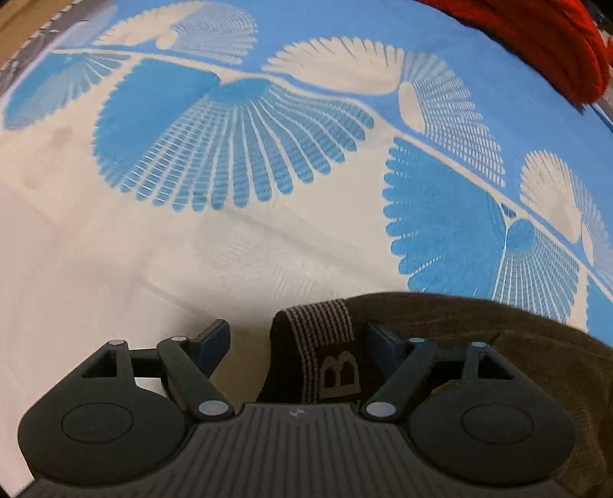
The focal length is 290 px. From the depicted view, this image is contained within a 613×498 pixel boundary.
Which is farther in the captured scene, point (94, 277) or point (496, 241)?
point (496, 241)

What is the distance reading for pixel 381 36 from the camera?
277 mm

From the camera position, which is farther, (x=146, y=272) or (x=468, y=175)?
(x=468, y=175)

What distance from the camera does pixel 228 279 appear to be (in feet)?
0.597

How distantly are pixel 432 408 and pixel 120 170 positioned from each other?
0.255 metres

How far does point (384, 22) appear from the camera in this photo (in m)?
0.292

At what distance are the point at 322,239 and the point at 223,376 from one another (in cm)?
11.3

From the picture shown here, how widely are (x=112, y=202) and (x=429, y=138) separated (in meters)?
0.283

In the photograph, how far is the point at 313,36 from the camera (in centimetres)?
26.3

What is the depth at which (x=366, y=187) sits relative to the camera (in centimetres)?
21.0

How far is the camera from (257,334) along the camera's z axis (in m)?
0.174

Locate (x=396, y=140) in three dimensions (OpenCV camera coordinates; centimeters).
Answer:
(8.5, -10.2, 22.6)

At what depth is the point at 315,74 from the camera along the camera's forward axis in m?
0.241

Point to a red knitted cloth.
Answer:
[536,38]

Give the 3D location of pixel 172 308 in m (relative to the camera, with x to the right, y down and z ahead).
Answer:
(-0.085, 0.034, 0.173)

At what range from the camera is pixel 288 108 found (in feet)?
0.738

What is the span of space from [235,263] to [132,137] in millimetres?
155

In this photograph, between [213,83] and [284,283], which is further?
[213,83]
